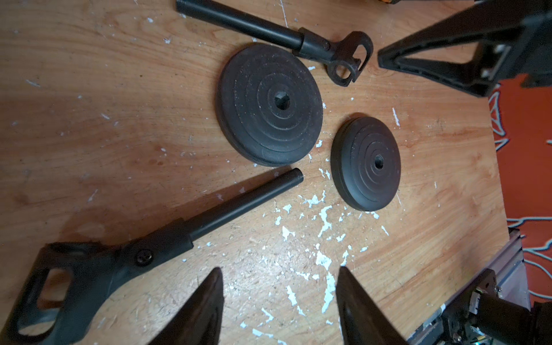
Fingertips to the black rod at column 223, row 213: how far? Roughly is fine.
approx 8 centimeters
